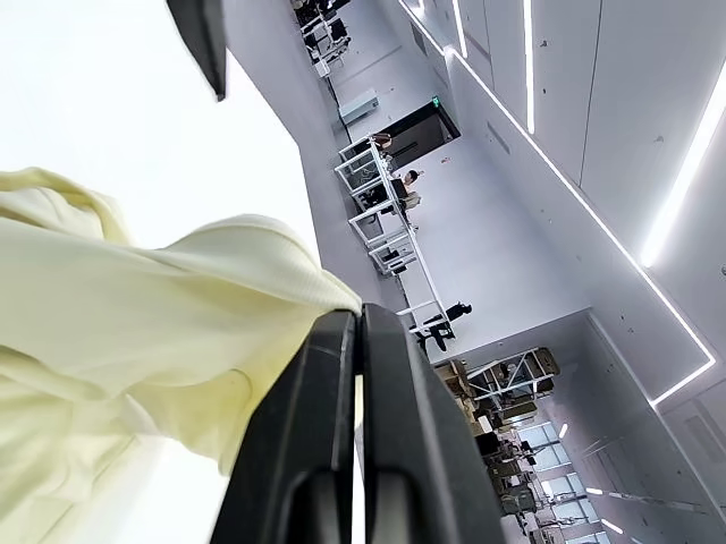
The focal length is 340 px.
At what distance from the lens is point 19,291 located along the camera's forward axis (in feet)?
0.373

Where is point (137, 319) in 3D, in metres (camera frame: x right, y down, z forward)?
(-0.072, 0.009, 0.111)

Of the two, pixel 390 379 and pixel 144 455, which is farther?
pixel 144 455

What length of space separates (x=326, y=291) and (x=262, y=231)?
0.096 ft

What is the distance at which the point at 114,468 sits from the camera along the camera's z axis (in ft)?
0.642

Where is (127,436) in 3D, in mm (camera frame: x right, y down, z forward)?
(-141, 88, 207)

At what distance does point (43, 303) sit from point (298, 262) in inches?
3.49

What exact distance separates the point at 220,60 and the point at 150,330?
0.373 ft

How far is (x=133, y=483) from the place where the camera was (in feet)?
0.666

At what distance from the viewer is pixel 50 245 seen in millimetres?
109

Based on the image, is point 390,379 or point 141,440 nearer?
point 390,379

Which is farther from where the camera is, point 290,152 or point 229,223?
point 290,152

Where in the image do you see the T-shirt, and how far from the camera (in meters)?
(125,307), 0.110 meters

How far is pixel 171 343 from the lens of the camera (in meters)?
0.114

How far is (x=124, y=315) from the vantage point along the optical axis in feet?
0.365

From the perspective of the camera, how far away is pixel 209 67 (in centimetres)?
14.3

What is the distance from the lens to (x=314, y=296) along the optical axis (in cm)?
9.6

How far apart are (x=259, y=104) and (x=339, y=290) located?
2.573ft
